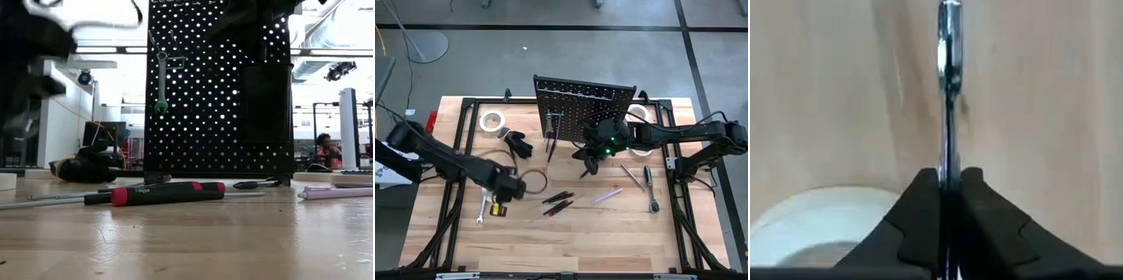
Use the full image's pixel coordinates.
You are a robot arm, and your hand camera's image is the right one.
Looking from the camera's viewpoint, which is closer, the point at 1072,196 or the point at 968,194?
the point at 968,194

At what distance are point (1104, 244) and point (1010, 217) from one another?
0.139 metres

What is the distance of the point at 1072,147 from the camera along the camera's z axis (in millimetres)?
180

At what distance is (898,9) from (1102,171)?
0.387ft

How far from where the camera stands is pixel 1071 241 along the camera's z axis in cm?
19.2

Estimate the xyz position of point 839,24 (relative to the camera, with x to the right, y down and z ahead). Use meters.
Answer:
(-0.040, -0.047, 0.154)

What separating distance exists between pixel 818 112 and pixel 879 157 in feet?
0.107

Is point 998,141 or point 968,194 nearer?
point 968,194

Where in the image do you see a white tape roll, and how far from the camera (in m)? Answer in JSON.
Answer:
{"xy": [803, 232], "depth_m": 0.161}

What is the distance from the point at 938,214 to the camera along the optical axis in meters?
0.079

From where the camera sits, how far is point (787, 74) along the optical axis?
156 mm

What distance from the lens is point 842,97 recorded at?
161 mm

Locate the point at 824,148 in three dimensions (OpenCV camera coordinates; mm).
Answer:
(-49, 4, 165)

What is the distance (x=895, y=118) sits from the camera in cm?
16.6

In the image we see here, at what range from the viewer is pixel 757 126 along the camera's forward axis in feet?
0.523

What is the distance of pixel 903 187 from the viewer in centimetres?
17.4

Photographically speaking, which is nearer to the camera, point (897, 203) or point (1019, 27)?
point (897, 203)

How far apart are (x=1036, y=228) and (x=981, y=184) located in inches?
0.95
